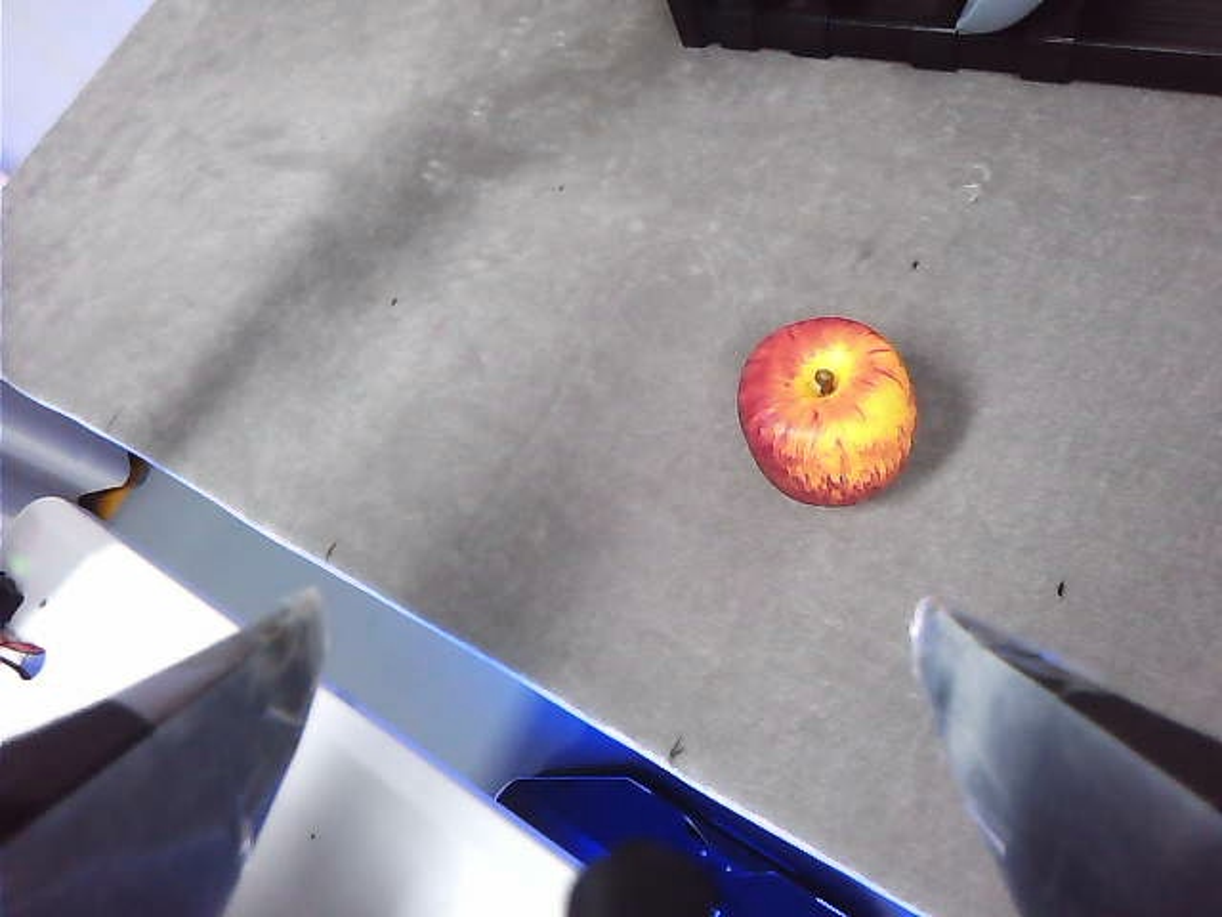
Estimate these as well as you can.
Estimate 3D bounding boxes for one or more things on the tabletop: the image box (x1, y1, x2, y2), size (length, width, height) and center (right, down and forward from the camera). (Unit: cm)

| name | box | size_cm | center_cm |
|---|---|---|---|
| red yellow apple | [737, 317, 916, 506] | [6.6, 6.3, 6.4] | [9.2, -1.2, 35.3] |

